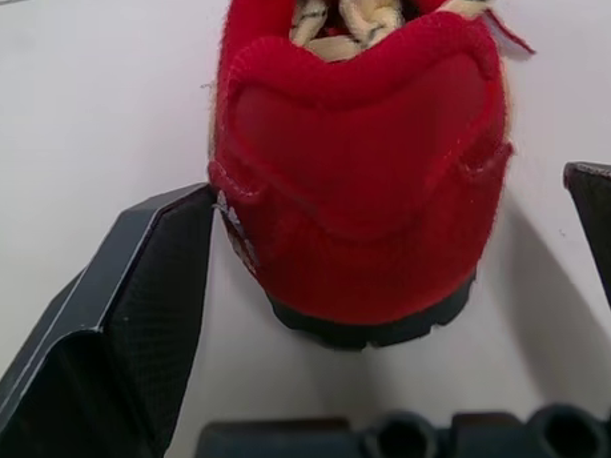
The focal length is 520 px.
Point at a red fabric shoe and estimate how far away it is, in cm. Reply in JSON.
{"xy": [358, 167], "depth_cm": 7.6}
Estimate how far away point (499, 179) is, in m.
0.10
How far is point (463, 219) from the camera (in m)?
0.09
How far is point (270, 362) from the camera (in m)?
0.10
